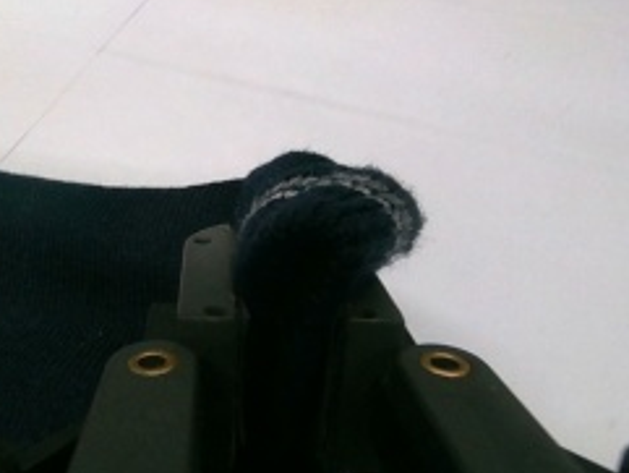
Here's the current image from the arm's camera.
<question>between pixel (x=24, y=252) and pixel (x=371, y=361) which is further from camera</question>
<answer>pixel (x=24, y=252)</answer>
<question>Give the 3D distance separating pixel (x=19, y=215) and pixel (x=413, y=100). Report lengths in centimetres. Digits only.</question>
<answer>15.6</answer>
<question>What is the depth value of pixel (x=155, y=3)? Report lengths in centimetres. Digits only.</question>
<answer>26.4</answer>
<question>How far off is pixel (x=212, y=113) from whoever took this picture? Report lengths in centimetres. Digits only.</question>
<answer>21.7</answer>
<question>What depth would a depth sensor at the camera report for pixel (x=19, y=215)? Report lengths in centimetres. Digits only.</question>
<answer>15.9</answer>
